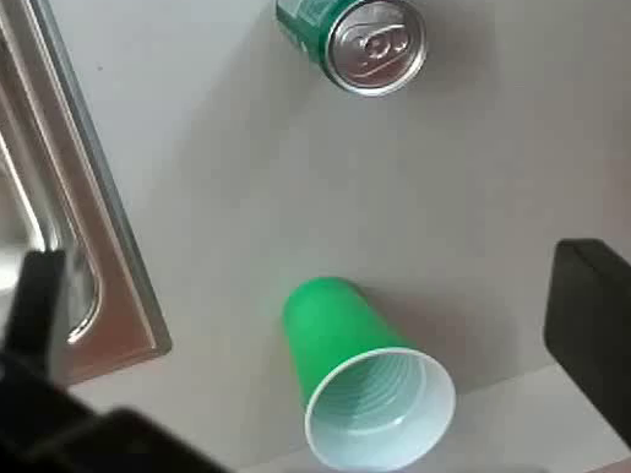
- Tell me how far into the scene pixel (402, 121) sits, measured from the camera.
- 61.0 cm, roughly.
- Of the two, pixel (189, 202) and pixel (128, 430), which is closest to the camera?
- It looks like pixel (128, 430) is nearer.
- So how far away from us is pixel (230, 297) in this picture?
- Depth: 63.5 cm.
